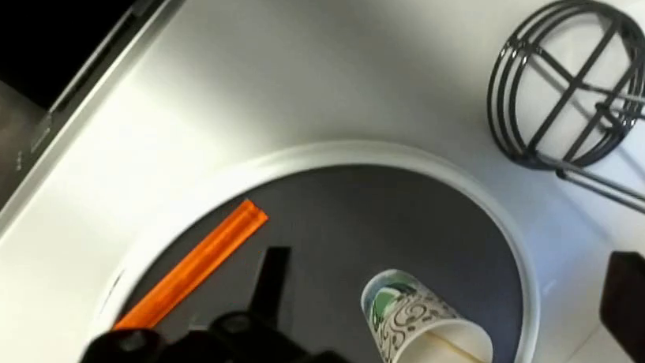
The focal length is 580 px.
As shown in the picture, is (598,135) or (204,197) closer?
(204,197)

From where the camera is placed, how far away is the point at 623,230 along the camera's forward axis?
2.082 ft

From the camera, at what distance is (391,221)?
0.527 m

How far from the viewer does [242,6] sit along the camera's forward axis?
0.444m

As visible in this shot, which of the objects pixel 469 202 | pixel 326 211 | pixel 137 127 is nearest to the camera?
pixel 137 127

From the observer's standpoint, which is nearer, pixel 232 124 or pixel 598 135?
pixel 232 124

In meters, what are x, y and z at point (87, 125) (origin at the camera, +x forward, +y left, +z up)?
(0.446, 0.178, 0.042)

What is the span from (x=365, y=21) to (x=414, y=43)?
0.156 feet

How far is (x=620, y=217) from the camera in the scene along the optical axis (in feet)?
2.050

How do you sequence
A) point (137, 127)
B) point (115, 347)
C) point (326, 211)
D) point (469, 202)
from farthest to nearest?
1. point (469, 202)
2. point (326, 211)
3. point (137, 127)
4. point (115, 347)

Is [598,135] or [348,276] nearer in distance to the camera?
[348,276]

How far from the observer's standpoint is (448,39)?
1.630ft

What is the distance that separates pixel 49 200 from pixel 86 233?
0.038m

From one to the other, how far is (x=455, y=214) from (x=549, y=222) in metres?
0.123

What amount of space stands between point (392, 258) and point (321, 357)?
45.2 centimetres

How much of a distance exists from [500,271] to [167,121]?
0.356 metres

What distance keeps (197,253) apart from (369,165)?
164 millimetres

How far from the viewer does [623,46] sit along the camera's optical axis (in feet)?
1.788

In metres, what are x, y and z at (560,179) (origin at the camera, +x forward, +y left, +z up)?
(0.582, -0.241, 0.002)

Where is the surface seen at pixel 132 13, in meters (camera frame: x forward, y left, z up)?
(0.513, 0.164, 0.145)

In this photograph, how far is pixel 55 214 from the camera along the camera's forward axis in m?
0.458

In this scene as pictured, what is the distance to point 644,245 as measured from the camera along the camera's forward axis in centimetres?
65.4

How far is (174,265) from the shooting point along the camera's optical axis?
19.09 inches
